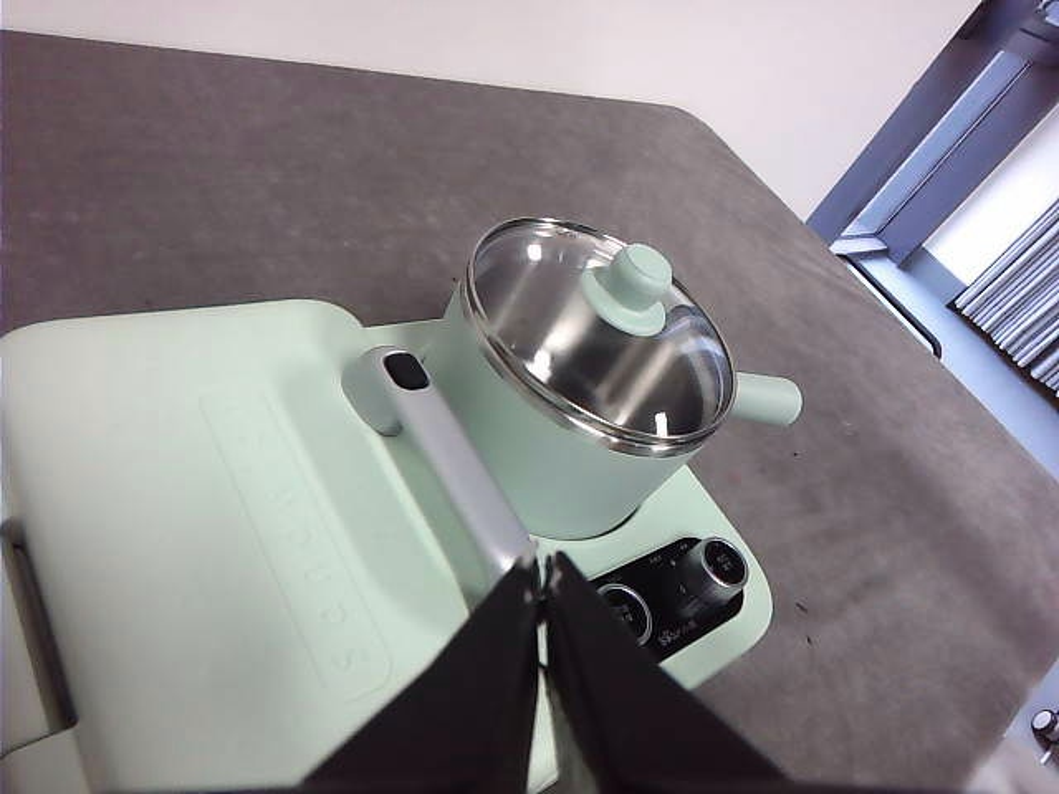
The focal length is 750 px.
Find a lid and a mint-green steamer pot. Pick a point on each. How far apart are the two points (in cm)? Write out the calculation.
Lid: at (583, 318), depth ≈ 37.5 cm
Mint-green steamer pot: at (553, 397), depth ≈ 33.5 cm
Gap across the image ≈ 4.3 cm
Depth gap = 37.5 − 33.5 = 4.0 cm
Distance = √(gap across the image² + depth gap²) = √(4.3² + 4.0²) = 5.9 cm
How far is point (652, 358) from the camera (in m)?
0.386
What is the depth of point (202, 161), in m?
0.560
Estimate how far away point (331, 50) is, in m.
0.722
